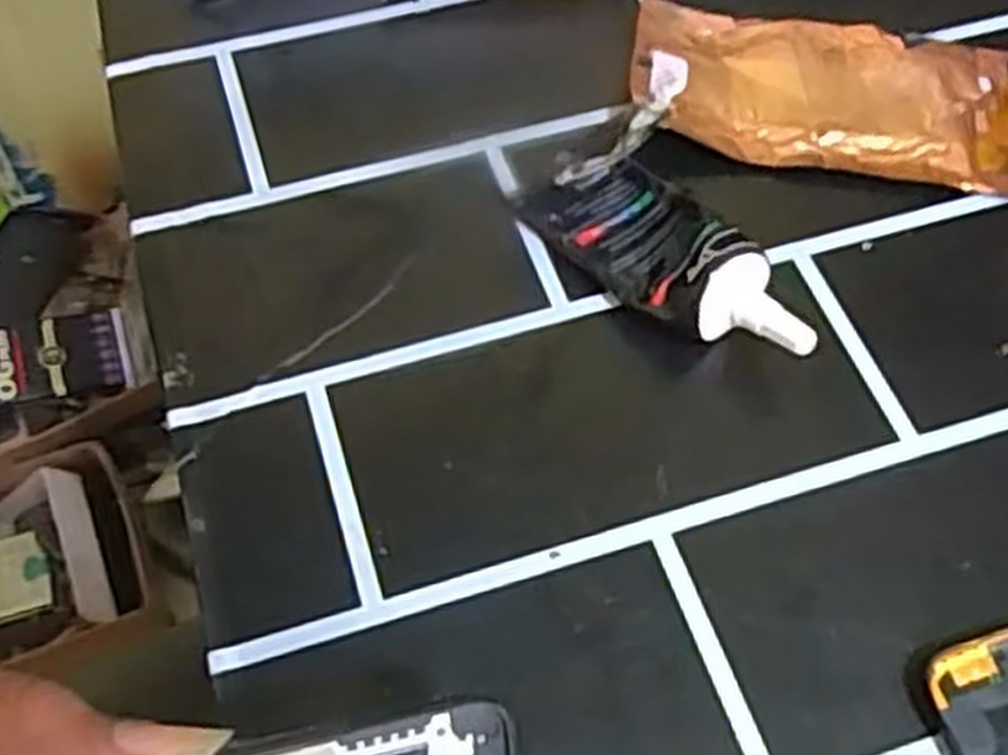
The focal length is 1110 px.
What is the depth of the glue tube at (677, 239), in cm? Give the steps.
Opposite edges: (619, 129), (810, 357)
Physical size ≈ 8.6 cm
Apparent size = √((810 − 619)² + (357 − 129)²) = 297 px
Distance = focal length × physical size / apparent size = 1110 × 8.6 / 297 = 32.1 cm
